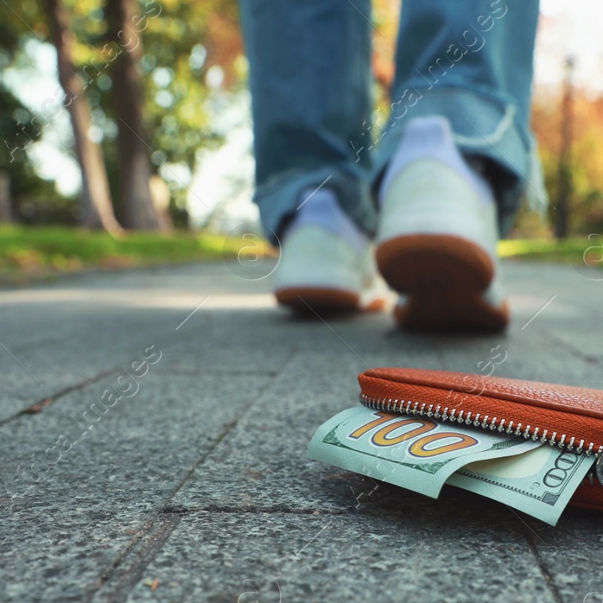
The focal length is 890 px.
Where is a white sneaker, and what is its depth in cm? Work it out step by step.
Pixel: (438, 235)
Opposite edges: (418, 118), (457, 329)
Size in the image = √((457 - 418)² + (329 - 118)²) = 215 px
Real size ≈ 11.8 cm
Depth = focal length · real size / size in the image = 890 · 11.8 / 215 = 48.8 cm
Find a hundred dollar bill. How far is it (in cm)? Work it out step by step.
Pixel: (406, 447)
Opposite edges: (312, 442), (539, 445)
Size in the image = √((539 - 312)² + (445 - 442)²) = 227 px
Real size ≈ 6.9 cm
Depth = focal length · real size / size in the image = 890 · 6.9 / 227 = 27.1 cm
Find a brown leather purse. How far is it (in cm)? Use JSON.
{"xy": [590, 422], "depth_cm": 25.5}
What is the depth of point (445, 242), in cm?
46.9
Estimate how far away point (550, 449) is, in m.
0.258
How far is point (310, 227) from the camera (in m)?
0.620
